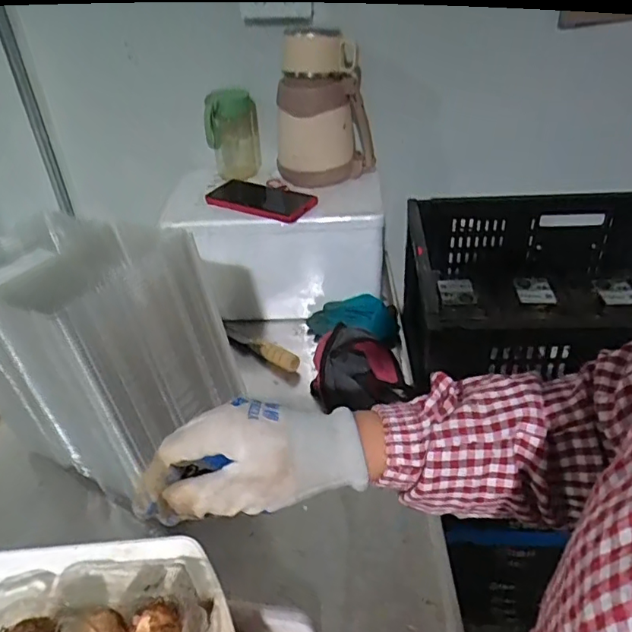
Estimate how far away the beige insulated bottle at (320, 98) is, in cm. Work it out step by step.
Edges: (322, 28), (325, 186)
Real span ≈ 24.1 cm
Apparent span = √((325 - 322)² + (186 - 28)²) = 158 px
Focal length ≈ 550 px
Distance from the camera = focal length × real span / apparent span = 550 × 24.1 / 158 = 83.9 cm
